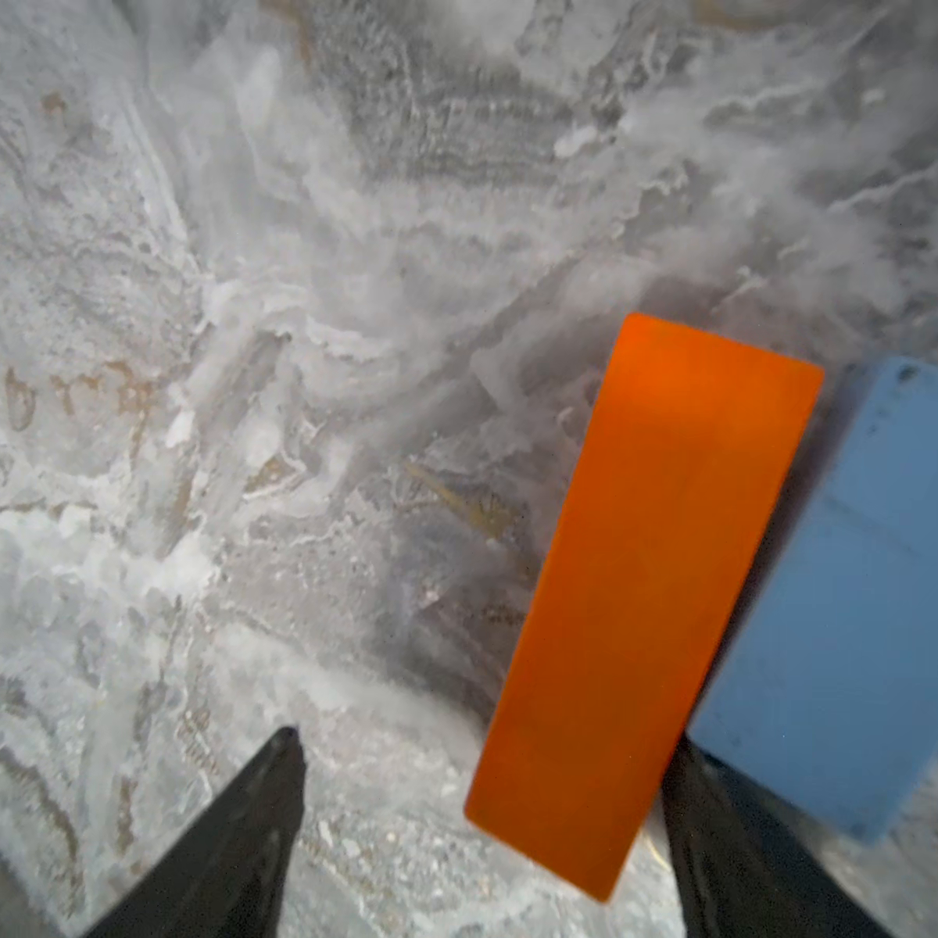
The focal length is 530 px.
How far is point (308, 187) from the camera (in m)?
0.105
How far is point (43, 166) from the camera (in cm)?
12.9
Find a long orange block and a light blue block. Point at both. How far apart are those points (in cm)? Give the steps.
Long orange block: pixel (646, 586), depth ≈ 8.0 cm
Light blue block: pixel (914, 586), depth ≈ 6.8 cm
Difference across the image ≈ 3.2 cm
Depth difference = 8.0 - 6.8 = 1.2 cm
Total distance = √(difference across the image² + depth difference²) = √(3.2² + 1.2²) = 3.4 cm
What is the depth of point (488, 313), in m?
0.096
